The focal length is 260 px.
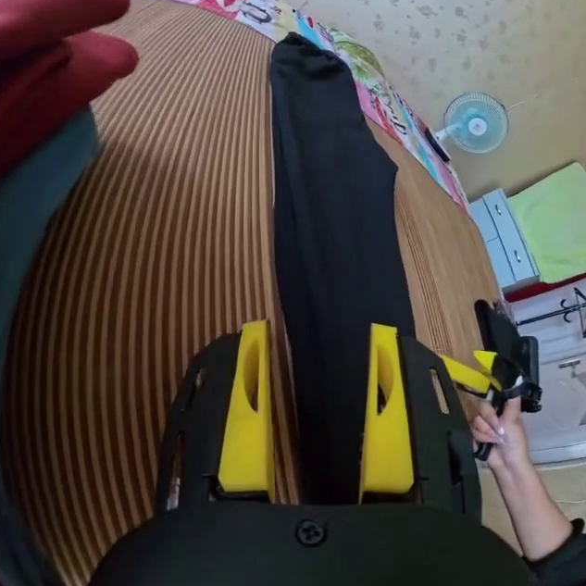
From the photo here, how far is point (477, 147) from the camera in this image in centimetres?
112.9

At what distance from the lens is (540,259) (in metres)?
1.585

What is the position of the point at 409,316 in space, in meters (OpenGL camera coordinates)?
(0.175, -0.032, -0.368)

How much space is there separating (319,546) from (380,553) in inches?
0.51

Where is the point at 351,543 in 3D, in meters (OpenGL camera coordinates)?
(0.010, -0.050, -0.036)

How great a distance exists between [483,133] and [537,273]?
1293 millimetres

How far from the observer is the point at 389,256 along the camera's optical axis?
37.9 centimetres

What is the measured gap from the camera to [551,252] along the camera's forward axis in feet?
4.947

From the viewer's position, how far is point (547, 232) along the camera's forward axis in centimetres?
153.5

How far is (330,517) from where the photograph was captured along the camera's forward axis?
0.042 m

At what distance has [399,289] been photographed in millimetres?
365

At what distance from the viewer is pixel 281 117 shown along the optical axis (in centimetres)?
33.0

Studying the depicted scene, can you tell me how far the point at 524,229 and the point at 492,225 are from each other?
0.309 m

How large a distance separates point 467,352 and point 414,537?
0.614 metres

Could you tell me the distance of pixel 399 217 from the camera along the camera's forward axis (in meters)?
0.495

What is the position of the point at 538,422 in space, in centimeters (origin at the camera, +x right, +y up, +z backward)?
(218.8, -109.3, -146.6)
